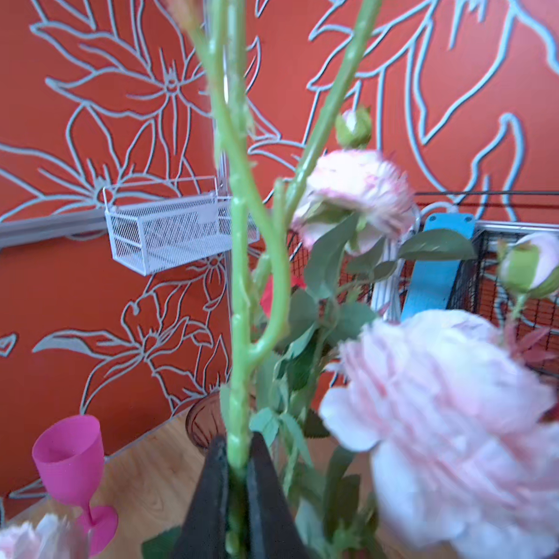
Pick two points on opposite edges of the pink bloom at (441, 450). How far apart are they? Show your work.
Physical size ≈ 5.9 cm
Edge pixels: (375, 489), (548, 388)
Apparent size = √((548 - 375)² + (489 - 388)²) = 200 px
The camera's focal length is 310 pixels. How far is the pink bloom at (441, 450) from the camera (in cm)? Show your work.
Distance = focal length · physical size / apparent size = 310 · 5.9 / 200 = 9.1 cm
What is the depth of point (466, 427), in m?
0.090
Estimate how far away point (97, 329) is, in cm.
60.7
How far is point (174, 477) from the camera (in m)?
0.553
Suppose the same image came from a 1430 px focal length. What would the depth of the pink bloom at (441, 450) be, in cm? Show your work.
Distance = focal length · physical size / apparent size = 1430 · 5.9 / 200 = 42.2 cm
